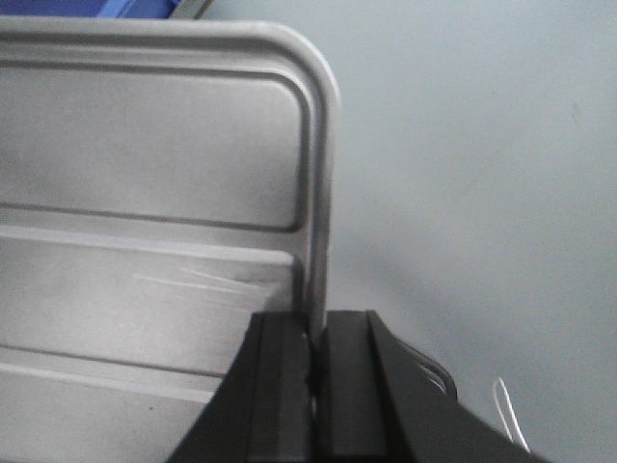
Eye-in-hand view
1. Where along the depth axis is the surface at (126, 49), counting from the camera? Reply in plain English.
Looking through the camera, the surface at (126, 49) is about 10.6 cm away.
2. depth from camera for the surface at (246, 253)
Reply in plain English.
Relative to the camera, the surface at (246, 253) sits at a depth of 12.0 cm.
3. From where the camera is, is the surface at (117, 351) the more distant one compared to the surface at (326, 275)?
Yes.
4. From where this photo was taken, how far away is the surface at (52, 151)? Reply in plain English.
The depth of the surface at (52, 151) is 12.2 cm.
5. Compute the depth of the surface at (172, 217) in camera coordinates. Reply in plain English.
The estimated depth of the surface at (172, 217) from the camera is 12.2 cm.
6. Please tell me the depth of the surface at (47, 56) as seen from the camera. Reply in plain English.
The depth of the surface at (47, 56) is 11.1 cm.
